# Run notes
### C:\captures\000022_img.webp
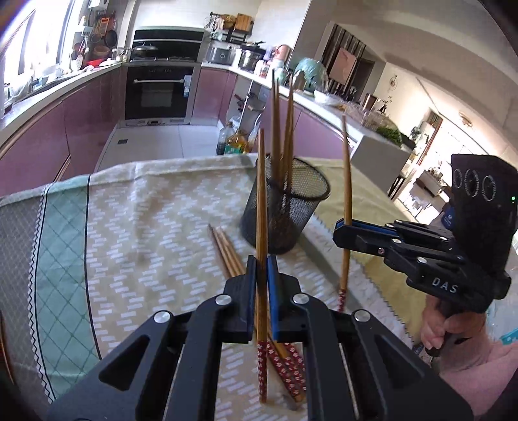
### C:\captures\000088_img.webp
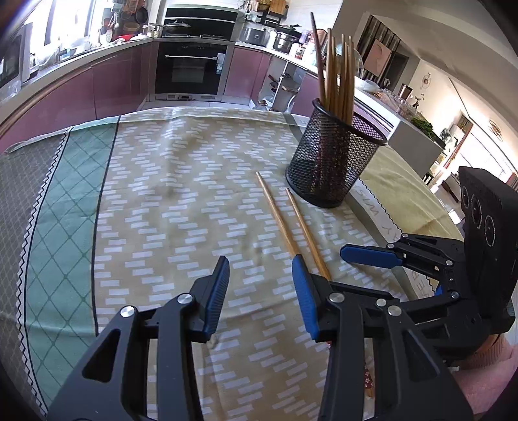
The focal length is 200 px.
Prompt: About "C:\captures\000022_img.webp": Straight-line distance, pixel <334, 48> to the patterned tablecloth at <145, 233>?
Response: 397.0 centimetres

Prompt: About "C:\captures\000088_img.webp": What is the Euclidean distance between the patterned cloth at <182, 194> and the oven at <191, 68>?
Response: 227.8 centimetres

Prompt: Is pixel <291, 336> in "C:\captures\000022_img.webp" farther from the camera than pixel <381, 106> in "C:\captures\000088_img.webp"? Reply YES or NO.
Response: NO

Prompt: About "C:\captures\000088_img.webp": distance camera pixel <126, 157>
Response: 18.3 centimetres

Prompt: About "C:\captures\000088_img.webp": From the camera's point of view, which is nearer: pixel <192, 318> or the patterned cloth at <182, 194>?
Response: Pixel <192, 318>

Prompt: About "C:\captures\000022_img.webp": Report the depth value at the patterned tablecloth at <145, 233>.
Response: 21.0 centimetres

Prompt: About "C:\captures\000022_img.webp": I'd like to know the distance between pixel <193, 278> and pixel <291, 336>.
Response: 15.3 centimetres

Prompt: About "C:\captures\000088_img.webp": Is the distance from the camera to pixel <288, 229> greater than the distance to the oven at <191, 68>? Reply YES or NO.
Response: NO

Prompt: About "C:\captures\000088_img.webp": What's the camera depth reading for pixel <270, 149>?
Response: 26.6 centimetres

